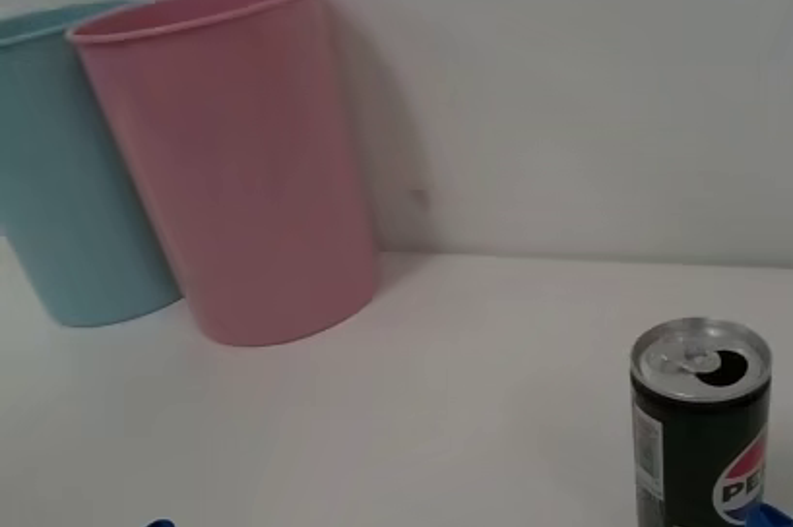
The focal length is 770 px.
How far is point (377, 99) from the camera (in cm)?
57.3
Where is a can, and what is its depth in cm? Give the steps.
Position in the image: (698, 450)
Endpoints: (634, 450), (764, 450)
Span in the image = 764 - 634 = 130 px
Actual span ≈ 4.9 cm
Distance from the camera = focal length × actual span / span in the image = 770 × 4.9 / 130 = 29.0 cm
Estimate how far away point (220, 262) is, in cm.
50.8
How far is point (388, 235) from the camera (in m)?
0.639
